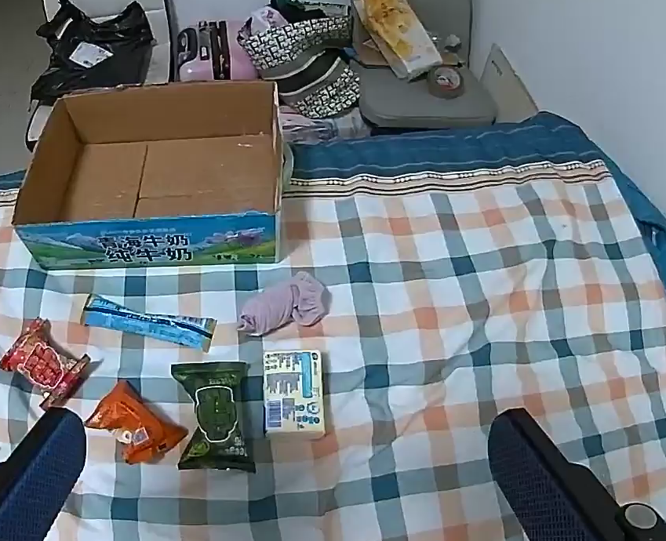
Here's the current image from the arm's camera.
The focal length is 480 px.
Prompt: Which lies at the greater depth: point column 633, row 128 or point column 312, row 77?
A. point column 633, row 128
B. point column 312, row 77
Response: B

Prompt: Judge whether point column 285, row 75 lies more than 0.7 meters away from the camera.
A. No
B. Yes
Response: B

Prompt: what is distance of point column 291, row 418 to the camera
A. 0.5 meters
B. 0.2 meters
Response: A

